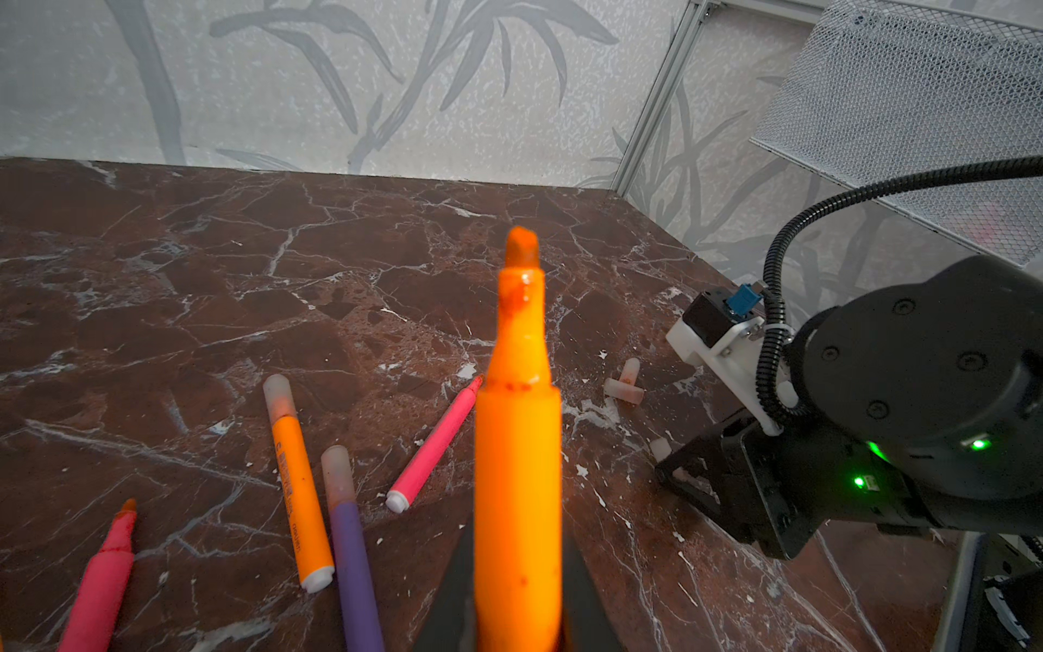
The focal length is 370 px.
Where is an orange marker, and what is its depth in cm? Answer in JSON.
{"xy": [519, 399], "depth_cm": 5.7}
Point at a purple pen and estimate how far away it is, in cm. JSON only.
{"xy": [353, 607], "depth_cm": 18.0}
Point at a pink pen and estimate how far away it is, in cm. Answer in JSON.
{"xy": [414, 476], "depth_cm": 23.4}
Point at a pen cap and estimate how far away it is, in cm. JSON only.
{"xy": [277, 386], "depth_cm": 25.0}
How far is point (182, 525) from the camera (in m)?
0.19
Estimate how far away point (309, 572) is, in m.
0.18
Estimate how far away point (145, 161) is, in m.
0.43
